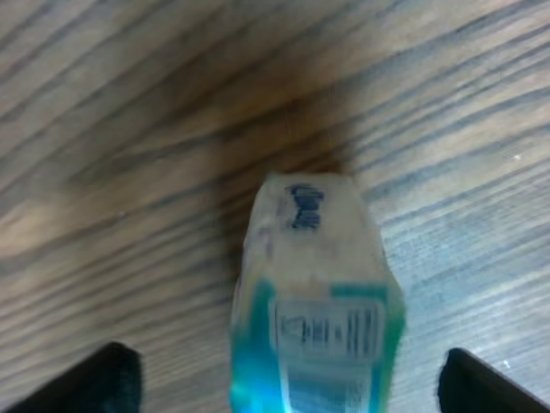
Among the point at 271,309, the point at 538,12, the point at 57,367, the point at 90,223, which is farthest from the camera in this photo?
the point at 57,367

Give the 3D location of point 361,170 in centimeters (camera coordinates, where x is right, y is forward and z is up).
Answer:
(2.3, 11.6, 0.9)

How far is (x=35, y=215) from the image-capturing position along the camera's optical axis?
12.2 centimetres

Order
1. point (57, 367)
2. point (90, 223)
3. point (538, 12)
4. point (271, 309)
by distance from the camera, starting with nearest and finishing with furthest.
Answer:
point (271, 309), point (538, 12), point (90, 223), point (57, 367)

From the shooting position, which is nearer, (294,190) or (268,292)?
(268,292)

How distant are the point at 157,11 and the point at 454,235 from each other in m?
0.10

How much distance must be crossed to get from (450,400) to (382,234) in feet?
0.16

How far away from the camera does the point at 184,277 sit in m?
0.13

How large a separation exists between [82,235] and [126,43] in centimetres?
5.4

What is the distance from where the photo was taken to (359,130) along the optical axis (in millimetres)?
112

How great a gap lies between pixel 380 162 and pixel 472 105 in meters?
0.03

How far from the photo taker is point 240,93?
0.11 metres

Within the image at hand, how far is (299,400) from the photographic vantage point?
0.251 ft

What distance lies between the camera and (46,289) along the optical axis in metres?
0.13

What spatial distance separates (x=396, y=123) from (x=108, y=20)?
0.240 feet

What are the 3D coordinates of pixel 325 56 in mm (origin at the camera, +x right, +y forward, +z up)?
(12, 105, 36)

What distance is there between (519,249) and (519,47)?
0.06 m

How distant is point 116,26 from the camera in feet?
0.34

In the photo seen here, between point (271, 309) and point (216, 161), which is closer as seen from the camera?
point (271, 309)

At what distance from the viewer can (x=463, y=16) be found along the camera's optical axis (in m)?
0.10

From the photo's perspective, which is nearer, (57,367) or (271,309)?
(271,309)

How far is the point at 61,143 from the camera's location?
0.373 ft

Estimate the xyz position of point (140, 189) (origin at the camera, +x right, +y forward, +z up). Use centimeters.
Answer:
(-3.6, 11.9, 0.5)
